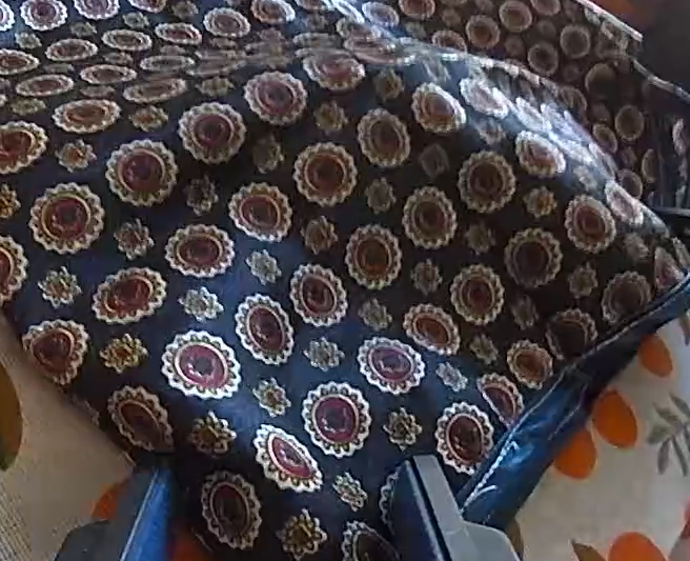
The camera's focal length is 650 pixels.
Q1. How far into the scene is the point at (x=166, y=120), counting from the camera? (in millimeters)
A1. Around 142 millimeters.

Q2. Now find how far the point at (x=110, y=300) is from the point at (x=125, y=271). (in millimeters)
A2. The distance is about 7 millimeters.

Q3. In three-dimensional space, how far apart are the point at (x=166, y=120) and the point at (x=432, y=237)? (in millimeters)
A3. Roughly 69 millimeters.

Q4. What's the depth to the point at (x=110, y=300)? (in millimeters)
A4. It's about 126 millimeters away.

